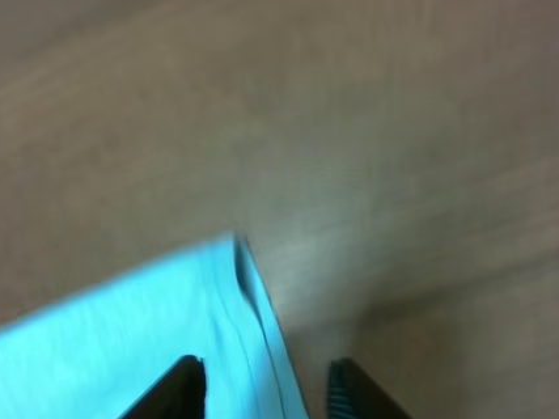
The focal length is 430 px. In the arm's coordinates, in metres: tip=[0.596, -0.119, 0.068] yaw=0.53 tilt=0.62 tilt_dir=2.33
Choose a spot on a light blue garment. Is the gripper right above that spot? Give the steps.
Light blue garment: at (20, 397)
Spot straight below the gripper: (293, 346)
Gap right in the picture ≈ -0.116 m
Gap up in the picture ≈ -0.026 m
Picture right, in the arm's axes = (cos(yaw), sin(yaw)) = (cos(0.53), sin(0.53)) = (0.863, 0.506)
Picture up, in the arm's axes = (-sin(yaw), cos(yaw)) = (-0.506, 0.863)
Move = gap right × picture right + gap up × picture up = -0.116 × (0.863, 0.506) + (-0.026) × (-0.506, 0.863) = (-0.087, -0.081) m
New position = tip + move = (0.596, -0.119) + (-0.087, -0.081) = (0.509, -0.200) m
Distance to move = √((-0.087)² + (-0.081)²) = 0.119 m
Lined up (within 0.02 m)? 0.119 ≥ 0.02, so no
